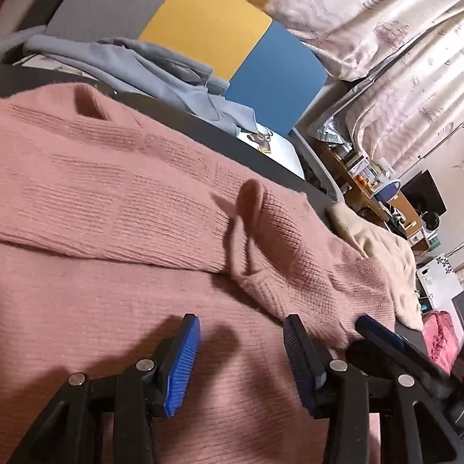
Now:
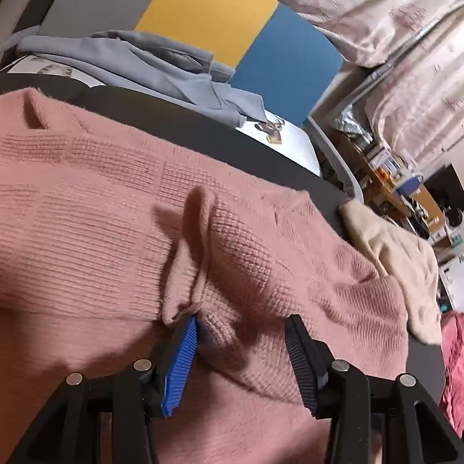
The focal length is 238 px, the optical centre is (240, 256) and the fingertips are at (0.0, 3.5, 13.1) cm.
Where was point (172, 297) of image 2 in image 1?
[236, 256]
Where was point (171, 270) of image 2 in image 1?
[232, 238]
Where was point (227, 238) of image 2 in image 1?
[274, 214]
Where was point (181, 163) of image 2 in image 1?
[225, 164]
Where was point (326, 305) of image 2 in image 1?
[330, 275]
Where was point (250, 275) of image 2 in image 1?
[288, 240]
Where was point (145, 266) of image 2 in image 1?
[216, 234]
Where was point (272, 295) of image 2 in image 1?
[303, 257]
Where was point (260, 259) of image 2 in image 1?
[295, 229]
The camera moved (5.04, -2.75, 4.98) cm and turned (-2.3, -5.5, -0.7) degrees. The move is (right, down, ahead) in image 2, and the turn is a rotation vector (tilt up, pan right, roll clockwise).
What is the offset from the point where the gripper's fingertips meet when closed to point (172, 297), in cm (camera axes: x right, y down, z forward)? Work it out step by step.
Match in image 1: (236, 256)
Lens distortion: small
Corrected for the turn = (236, 256) rotated by (2.3, 5.5, 0.7) degrees = (259, 247)
Disparity in x = 259 − 172 = 87 px
Pixels from centre = 259 − 240 = 19 px
Depth = (focal length × move right − pixels from centre × move ahead) ÷ disparity = (238 × 5.04 − 19 × 4.98) ÷ 87 = (1199.52 − 94.62) ÷ 87 = 1104.9 ÷ 87 = 12.7 cm
Right of the camera ≈ -3.8 cm
Down from the camera ≈ 2.3 cm
Offset = (right, down, depth) − fingertips = (-3.8, 2.3, 12.7) − (0.0, 3.5, 13.1) = (-3.8, -1.2, -0.4) cm
Between the fingers? maybe
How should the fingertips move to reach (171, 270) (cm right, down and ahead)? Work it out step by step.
Match in image 1: (232, 238)
Lens distortion: small
Corrected for the turn = (232, 238) rotated by (2.3, 5.5, 0.7) degrees = (255, 228)
Disparity in x = 255 − 171 = 84 px
Pixels from centre = 255 − 240 = 15 px
Depth = (focal length × move right − pixels from centre × move ahead) ÷ disparity = (238 × 5.04 − 15 × 4.98) ÷ 84 = (1199.52 − 74.7) ÷ 84 = 1124.82 ÷ 84 = 13.4 cm
Right of the camera = (x − centre x) × depth ÷ focal length = (171 − 240) × 13.4 ÷ 238 = -3.9 cm
Down from the camera = (y − centre y) × depth ÷ focal length = (270 − 256) × 13.4 ÷ 238 = 0.8 cm
Offset = (right, down, depth) − fingertips = (-3.9, 0.8, 13.4) − (0.0, 3.5, 13.1) = (-3.9, -2.7, 0.3) cm
Between the fingers? no
